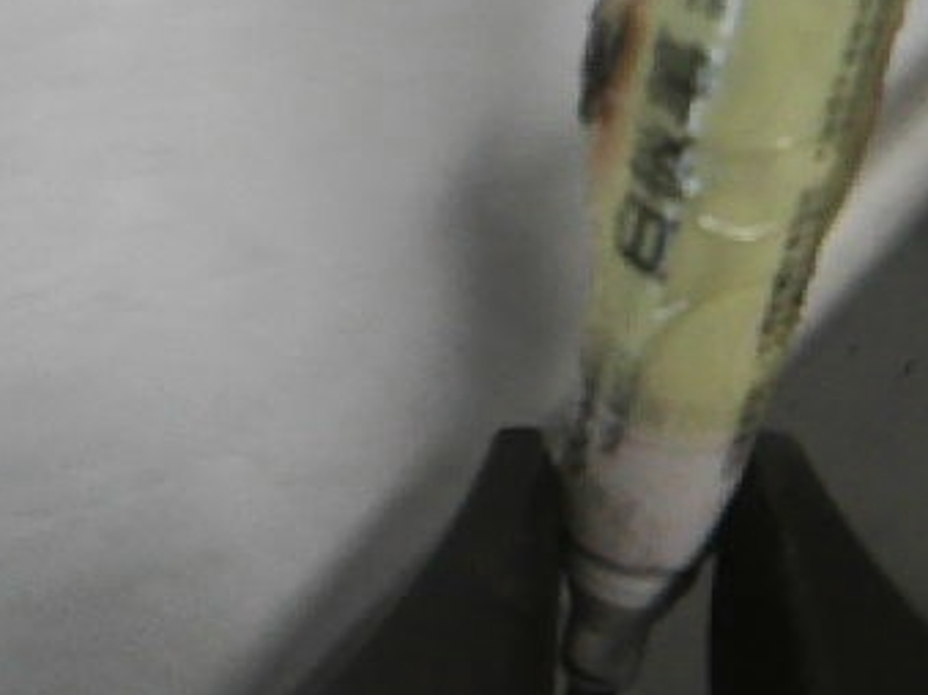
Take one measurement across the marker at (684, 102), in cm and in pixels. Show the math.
True span: about 2.0 cm
Edges: (585, 72), (862, 158)
Apparent span = sqrt((862 - 585)^2 + (158 - 72)^2) = 290 px
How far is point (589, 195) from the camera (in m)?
0.096
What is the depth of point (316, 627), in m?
0.142
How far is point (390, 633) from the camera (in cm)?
8.1
